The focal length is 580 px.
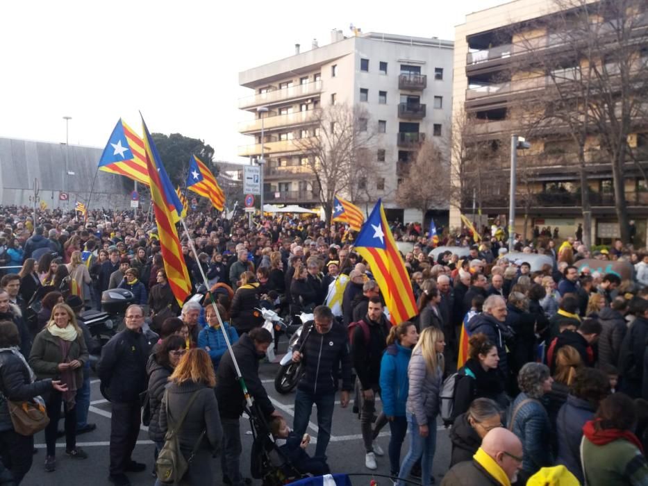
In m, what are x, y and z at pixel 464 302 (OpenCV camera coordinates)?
(2.20, 0.93, 9.14)

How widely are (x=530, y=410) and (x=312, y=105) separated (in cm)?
5221

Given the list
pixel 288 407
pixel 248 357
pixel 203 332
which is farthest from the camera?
pixel 288 407

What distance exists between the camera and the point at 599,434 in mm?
3549

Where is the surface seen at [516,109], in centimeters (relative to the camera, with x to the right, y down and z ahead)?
(972, -676, 2941)

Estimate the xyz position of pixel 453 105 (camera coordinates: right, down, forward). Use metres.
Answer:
(9.31, -9.89, 41.94)

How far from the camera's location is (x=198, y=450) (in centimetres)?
426

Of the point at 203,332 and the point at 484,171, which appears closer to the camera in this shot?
the point at 203,332

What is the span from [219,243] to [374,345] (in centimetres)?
1188

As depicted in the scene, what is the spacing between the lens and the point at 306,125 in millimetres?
45906

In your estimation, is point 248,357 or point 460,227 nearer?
point 248,357

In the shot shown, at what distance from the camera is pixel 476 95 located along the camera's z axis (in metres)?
39.2

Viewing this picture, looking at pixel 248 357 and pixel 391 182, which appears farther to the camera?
pixel 391 182

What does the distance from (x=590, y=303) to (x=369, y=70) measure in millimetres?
47138

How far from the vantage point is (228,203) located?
167 feet

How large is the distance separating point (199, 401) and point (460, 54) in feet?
136

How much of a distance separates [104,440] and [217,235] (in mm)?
13332

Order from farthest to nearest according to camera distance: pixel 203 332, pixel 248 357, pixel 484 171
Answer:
pixel 484 171 > pixel 203 332 > pixel 248 357

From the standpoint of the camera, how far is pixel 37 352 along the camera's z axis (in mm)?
5449

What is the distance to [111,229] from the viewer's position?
810 inches

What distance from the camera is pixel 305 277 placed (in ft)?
33.3

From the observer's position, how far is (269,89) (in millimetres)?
60438

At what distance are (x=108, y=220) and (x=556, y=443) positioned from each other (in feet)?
122
